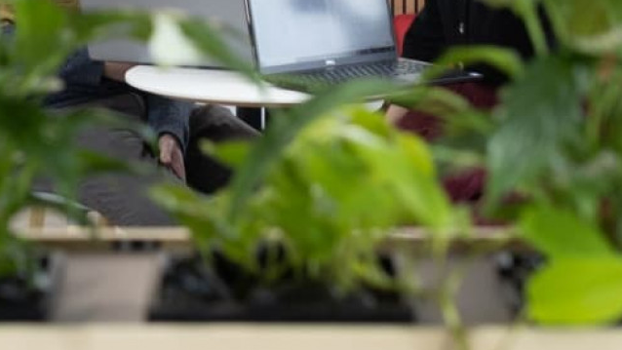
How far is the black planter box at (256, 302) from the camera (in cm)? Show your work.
Endpoints: (149, 312), (414, 312)
True size ≈ 18.5 cm
Apparent size = 414 − 149 = 265 px
Focal length ≈ 1840 px
Distance from the camera = focal length × true size / apparent size = 1840 × 18.5 / 265 = 128.5 cm
